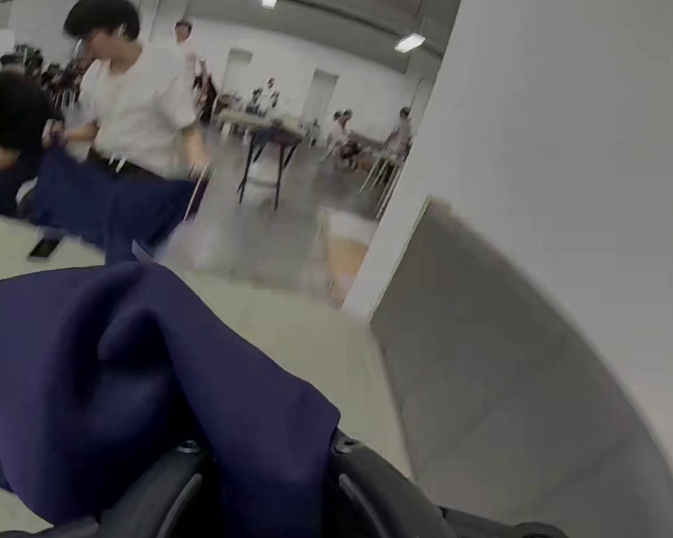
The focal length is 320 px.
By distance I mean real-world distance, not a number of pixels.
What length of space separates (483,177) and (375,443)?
0.603m

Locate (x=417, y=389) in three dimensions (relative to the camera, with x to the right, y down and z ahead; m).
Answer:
(0.161, 0.226, 0.576)

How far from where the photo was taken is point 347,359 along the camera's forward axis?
2.184 ft

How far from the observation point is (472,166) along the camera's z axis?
2.449 ft

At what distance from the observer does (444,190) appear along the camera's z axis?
86.4 centimetres

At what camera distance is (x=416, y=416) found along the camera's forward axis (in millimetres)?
545

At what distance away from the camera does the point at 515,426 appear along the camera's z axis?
0.337 m

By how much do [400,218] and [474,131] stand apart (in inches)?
17.27

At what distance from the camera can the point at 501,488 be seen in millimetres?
310

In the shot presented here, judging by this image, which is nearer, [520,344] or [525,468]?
[525,468]

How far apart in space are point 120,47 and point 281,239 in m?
1.724

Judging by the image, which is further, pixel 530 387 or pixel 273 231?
pixel 273 231

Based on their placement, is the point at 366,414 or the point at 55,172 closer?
the point at 366,414

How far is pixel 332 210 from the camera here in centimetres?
317.1

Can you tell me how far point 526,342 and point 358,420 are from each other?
31.6 cm

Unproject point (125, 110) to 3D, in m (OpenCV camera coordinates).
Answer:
(-0.644, -0.529, 0.783)

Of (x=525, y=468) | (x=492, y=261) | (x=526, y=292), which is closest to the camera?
(x=525, y=468)

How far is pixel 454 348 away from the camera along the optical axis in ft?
1.695

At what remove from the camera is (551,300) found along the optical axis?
1.174 ft

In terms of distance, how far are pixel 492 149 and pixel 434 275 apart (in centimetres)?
33.5

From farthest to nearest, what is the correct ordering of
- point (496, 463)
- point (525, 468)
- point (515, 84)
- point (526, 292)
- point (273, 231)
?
1. point (273, 231)
2. point (515, 84)
3. point (526, 292)
4. point (496, 463)
5. point (525, 468)

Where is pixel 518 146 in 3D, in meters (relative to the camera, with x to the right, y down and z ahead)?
(0.387, -0.253, 0.579)

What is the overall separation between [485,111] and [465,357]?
0.622m
